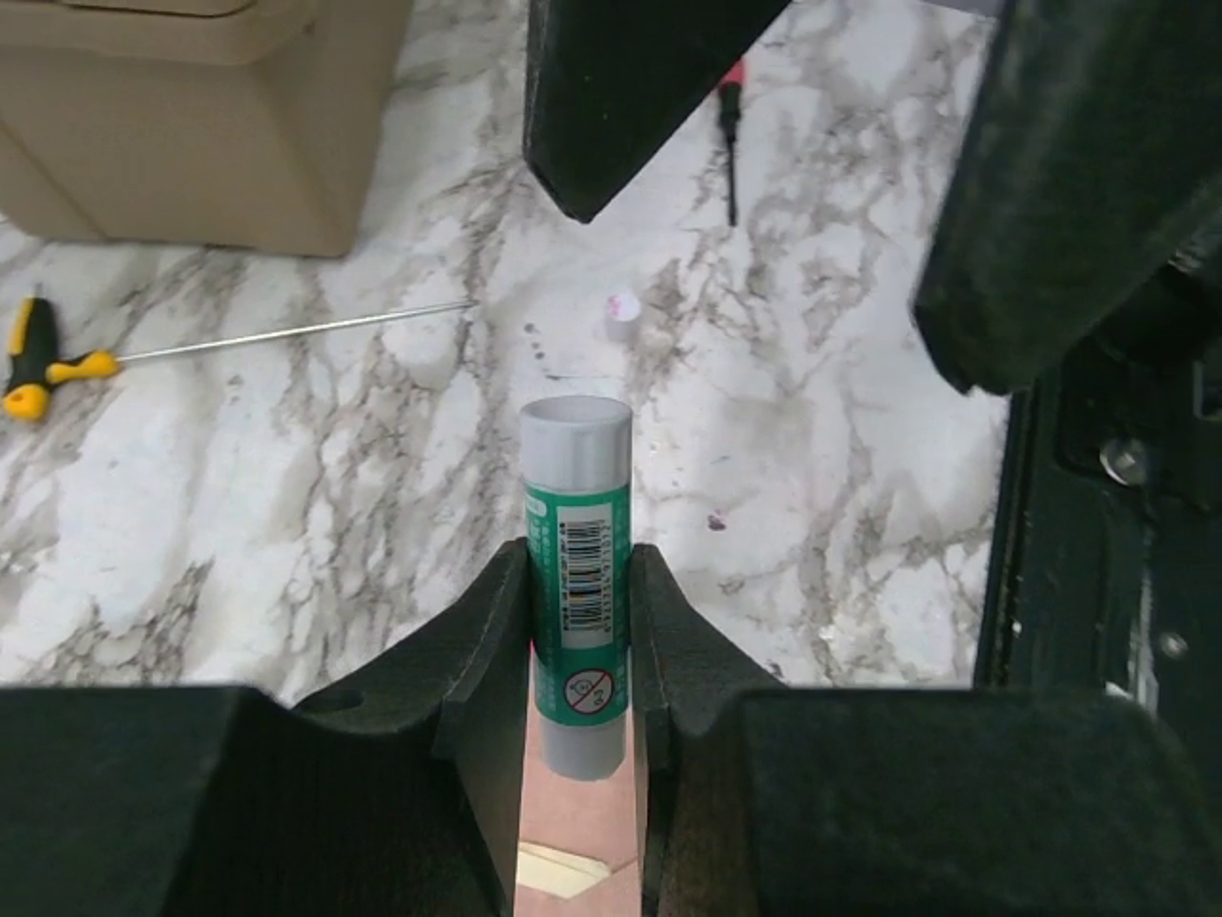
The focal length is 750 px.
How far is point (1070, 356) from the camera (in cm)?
42.8
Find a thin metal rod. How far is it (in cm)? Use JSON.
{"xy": [451, 306], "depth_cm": 44.0}
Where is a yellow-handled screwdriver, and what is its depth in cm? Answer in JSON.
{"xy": [41, 371], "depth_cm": 40.3}
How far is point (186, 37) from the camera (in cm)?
28.8
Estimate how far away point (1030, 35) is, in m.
0.04
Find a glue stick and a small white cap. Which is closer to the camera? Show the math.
Glue stick: pixel (575, 438), depth ≈ 12.4 cm
Small white cap: pixel (625, 310), depth ≈ 41.8 cm
Depths: 12.4 < 41.8
Closer to the camera: glue stick
